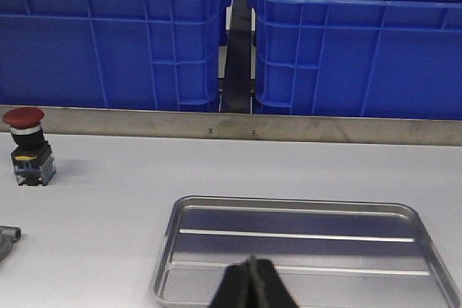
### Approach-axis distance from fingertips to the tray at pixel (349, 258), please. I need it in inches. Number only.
9.6

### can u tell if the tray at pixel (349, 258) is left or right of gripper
right

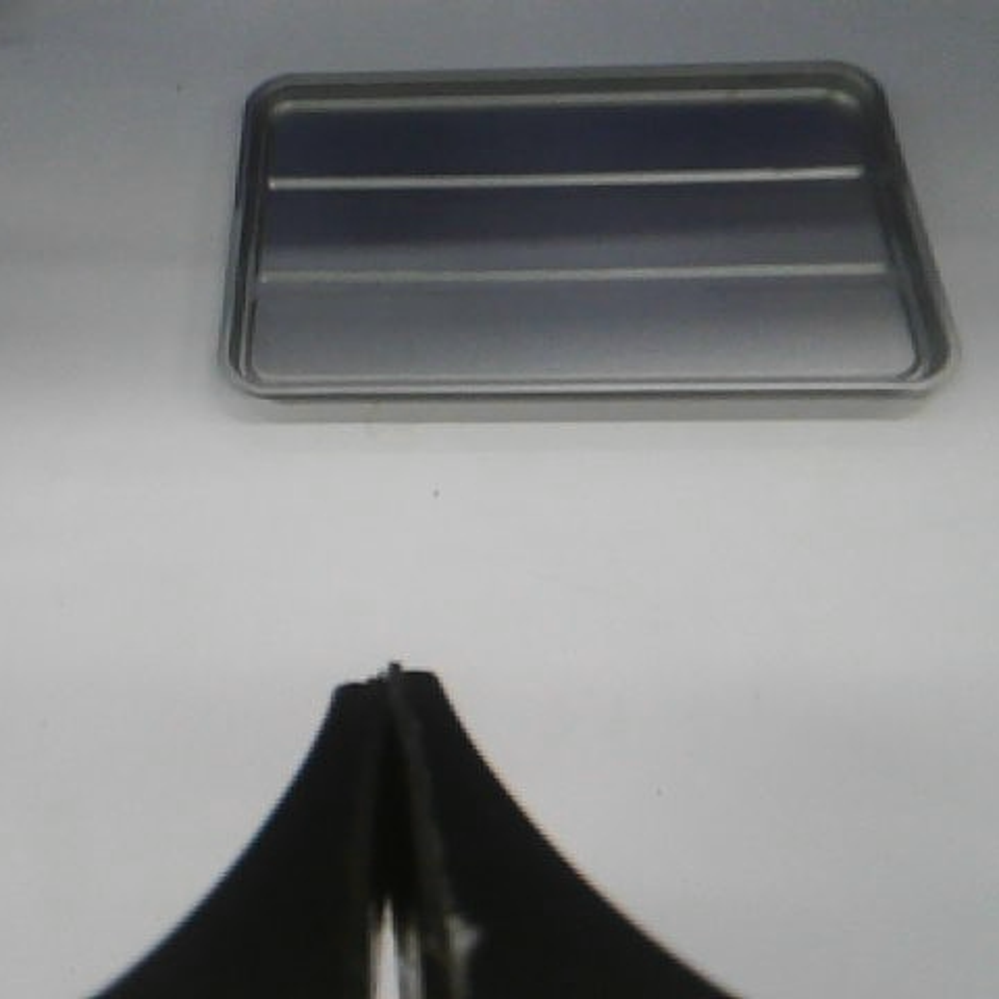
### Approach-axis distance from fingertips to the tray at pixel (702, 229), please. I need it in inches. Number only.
10.7

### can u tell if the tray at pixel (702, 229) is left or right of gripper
right

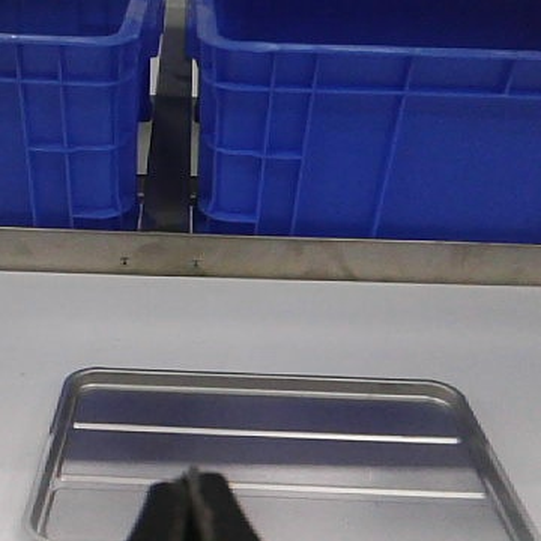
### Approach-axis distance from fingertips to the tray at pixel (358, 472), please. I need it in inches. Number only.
9.5

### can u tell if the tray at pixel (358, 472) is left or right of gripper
right

